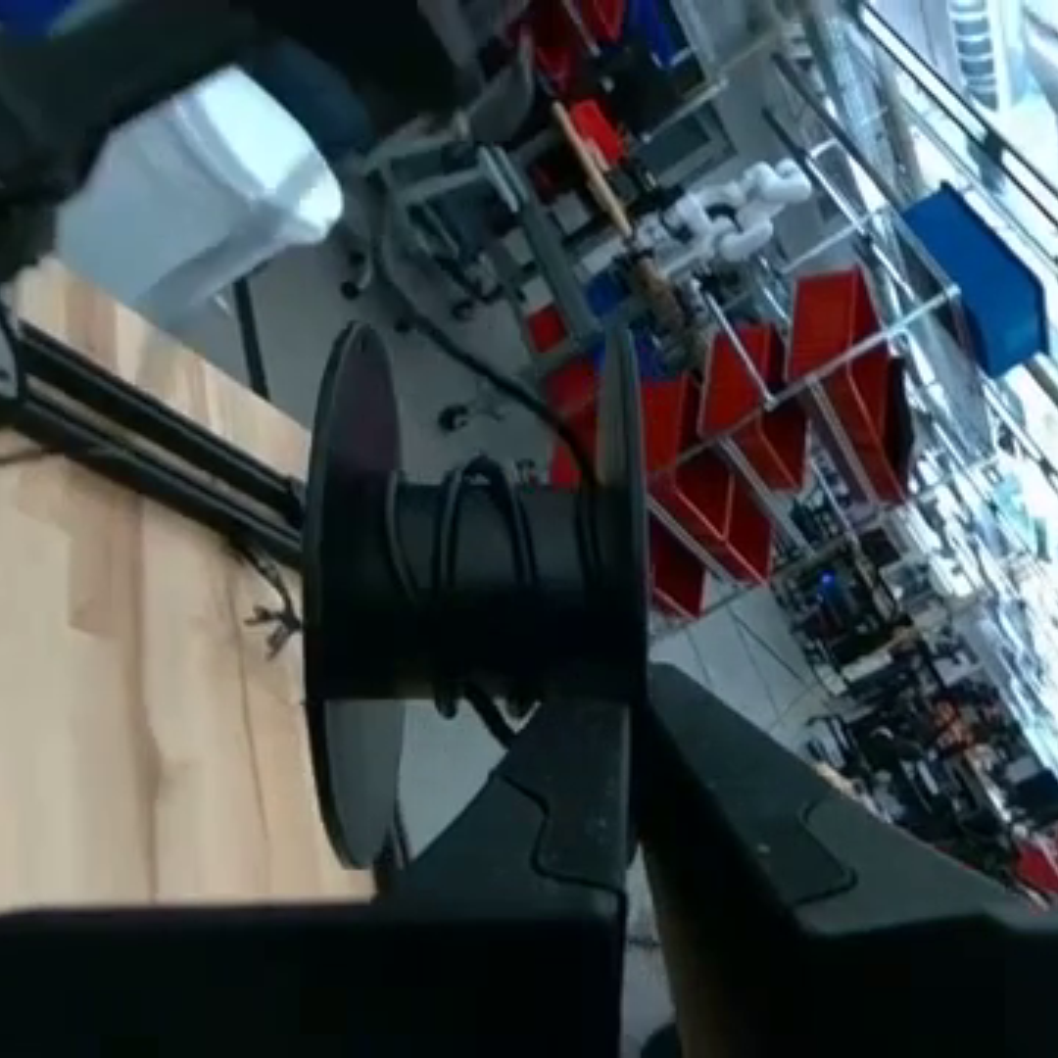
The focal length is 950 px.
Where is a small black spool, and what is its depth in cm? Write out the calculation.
Position in the image: (433, 615)
Edge pixels: (304, 595), (645, 595)
Size in the image = 645 - 304 = 341 px
Physical size: about 4.1 cm
Depth = focal length * physical size / size in the image = 950 * 4.1 / 341 = 11.4 cm
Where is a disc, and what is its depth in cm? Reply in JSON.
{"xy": [354, 730], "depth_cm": 12.0}
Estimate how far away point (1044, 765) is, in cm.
426.0
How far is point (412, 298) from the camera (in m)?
3.918
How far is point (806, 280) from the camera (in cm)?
320.3
